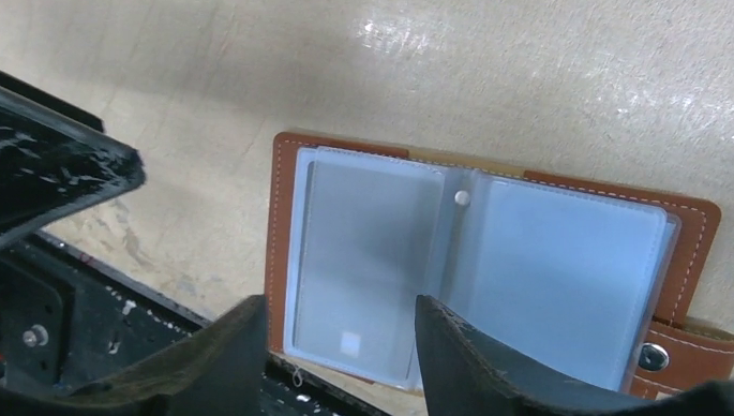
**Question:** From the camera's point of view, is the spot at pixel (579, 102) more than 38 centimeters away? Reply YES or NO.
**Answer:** NO.

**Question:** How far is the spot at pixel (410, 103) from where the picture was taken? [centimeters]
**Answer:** 18.0 centimeters.

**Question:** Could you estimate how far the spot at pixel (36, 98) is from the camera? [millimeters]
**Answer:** 148 millimeters.

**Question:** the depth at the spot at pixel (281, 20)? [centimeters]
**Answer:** 19.1 centimeters.

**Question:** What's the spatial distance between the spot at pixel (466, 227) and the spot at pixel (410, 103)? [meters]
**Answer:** 0.052 meters.

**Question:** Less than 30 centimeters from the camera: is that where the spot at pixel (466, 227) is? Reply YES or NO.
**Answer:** YES.

